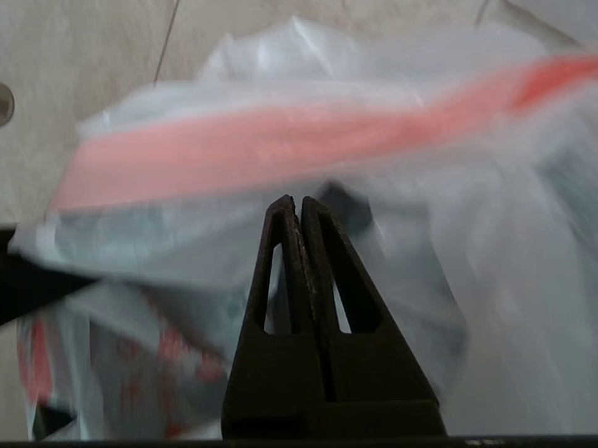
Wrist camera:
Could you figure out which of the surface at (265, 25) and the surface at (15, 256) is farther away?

the surface at (265, 25)

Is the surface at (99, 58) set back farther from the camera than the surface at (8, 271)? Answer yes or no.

yes

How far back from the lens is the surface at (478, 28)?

about 368 millimetres

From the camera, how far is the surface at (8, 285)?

about 142 millimetres

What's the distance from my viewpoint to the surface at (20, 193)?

about 481 millimetres

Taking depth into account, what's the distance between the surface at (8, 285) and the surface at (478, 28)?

about 404 millimetres

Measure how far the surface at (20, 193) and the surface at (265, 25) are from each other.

about 369 millimetres

